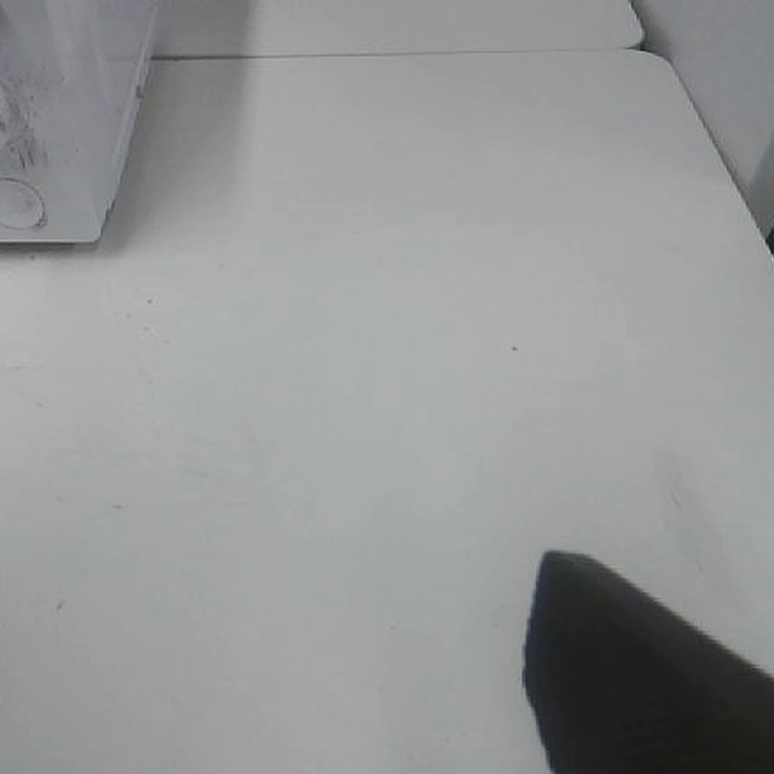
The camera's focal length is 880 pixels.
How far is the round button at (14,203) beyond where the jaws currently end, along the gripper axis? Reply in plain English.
To be level with the round button at (14,203), the gripper must still advance 41.6 cm.
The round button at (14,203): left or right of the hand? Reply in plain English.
The round button at (14,203) lies to the gripper's left.
